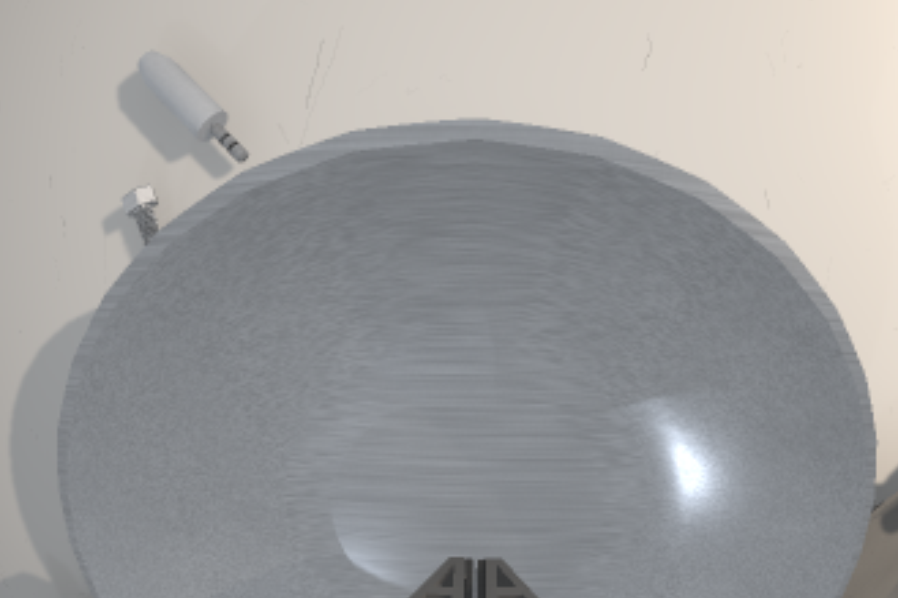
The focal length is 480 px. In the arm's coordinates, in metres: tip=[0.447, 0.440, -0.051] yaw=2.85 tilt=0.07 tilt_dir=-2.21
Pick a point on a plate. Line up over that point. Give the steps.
Plate: pixel (888, 588)
Going straight down, the gripper lands at: (474, 527)
Offset right in the picture ≈ 0.210 m
Offset up in the picture ≈ -0.066 m
Picture right, in the arm's axes = (cos(yaw), sin(yaw)) = (cos(2.85), sin(2.85)) = (-0.958, 0.287)
Picture up, in the arm's axes = (-sin(yaw), cos(yaw)) = (-0.287, -0.958)
Move = offset right × picture right + offset up × picture up = 0.210 × (-0.958, 0.287) + (-0.066) × (-0.287, -0.958) = (-0.182, 0.123) m
Goal = tip + move = (0.447, 0.440) + (-0.182, 0.123) = (0.265, 0.563) m
Length of the move = √((-0.182)² + 0.123²) = 0.220 m
Lined up already (within 0.02 m)? 0.220 ≥ 0.02, so no
